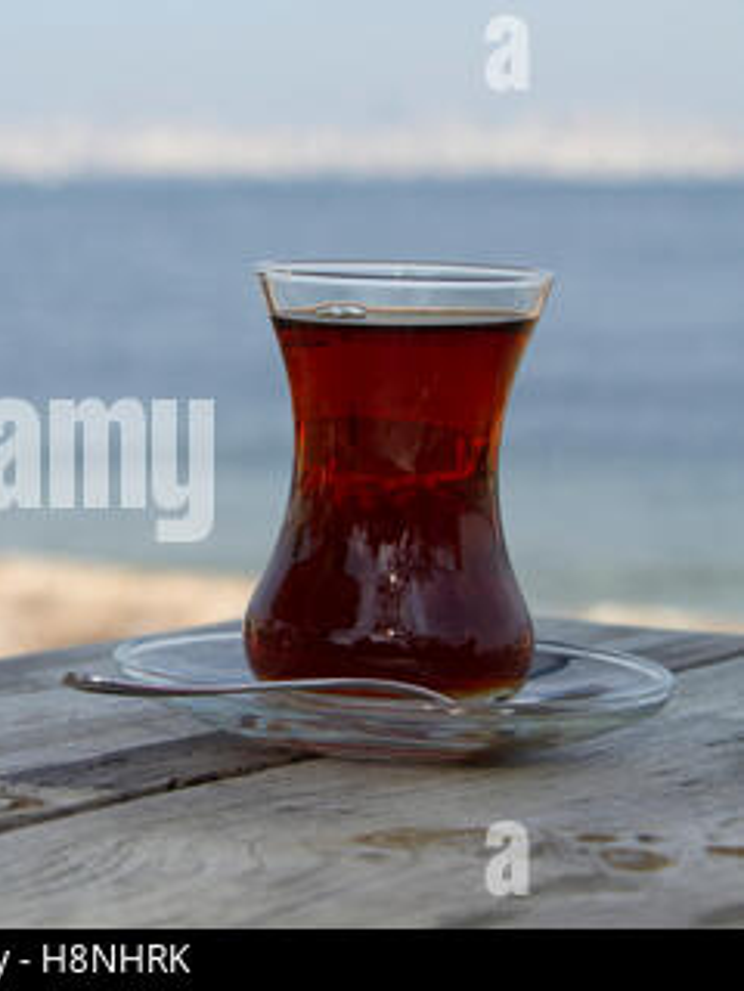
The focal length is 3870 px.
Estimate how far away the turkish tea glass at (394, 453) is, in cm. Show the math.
Endpoints: (400, 262), (402, 682)
Physical size: about 8.1 cm
Size in pixels = sqrt((402 - 400)^2 + (682 - 262)^2) = 420 px
Distance = focal length * physical size / size in pixels = 3870 * 8.1 / 420 = 74.6 cm
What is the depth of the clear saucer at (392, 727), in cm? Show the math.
Endpoints: (114, 675), (675, 692)
Physical size: about 10.6 cm
Size in pixels = sqrt((675 - 114)^2 + (692 - 675)^2) = 561 px
Distance = focal length * physical size / size in pixels = 3870 * 10.6 / 561 = 73.1 cm
